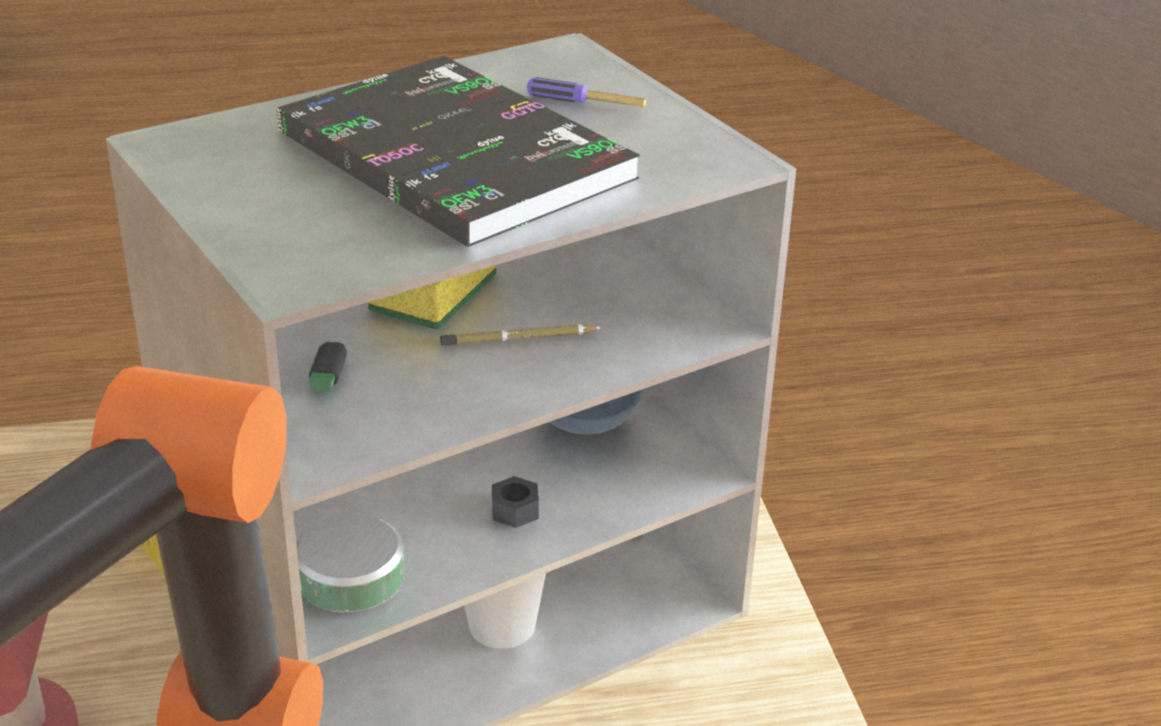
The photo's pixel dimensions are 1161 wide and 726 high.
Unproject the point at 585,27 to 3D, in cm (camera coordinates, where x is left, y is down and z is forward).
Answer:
(-1.4, -96.1, 456.1)

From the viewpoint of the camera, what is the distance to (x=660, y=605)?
1462 millimetres

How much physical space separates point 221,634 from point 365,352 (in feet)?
0.95

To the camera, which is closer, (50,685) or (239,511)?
(239,511)

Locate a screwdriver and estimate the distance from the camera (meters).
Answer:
(576, 93), 1.293 meters

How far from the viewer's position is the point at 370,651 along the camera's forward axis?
1.41 m

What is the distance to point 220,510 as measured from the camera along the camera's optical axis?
95.8 centimetres

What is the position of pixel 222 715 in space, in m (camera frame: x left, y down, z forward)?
(0.246, 0.243, 1.096)

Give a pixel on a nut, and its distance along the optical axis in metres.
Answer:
(515, 502), 1.312 metres

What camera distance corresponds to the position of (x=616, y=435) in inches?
56.20

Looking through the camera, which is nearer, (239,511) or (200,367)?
(239,511)

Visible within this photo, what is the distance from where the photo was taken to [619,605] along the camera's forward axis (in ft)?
4.79

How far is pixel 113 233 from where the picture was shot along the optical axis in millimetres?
3510

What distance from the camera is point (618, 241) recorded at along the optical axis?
141.6 centimetres

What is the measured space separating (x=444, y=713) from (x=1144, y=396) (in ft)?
6.94

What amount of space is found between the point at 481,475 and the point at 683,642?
0.24m

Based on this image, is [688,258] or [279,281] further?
[688,258]

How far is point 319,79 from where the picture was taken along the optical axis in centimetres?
422.1

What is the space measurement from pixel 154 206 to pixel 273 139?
119 millimetres
